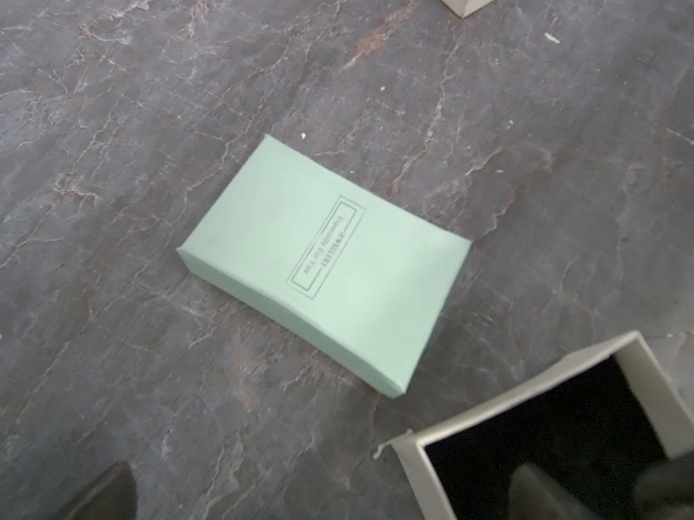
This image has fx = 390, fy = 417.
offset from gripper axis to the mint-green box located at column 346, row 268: Right by 6 millimeters, up by 30 millimeters
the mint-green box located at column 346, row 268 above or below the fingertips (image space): Above
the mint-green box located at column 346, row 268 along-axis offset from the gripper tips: 44 millimeters
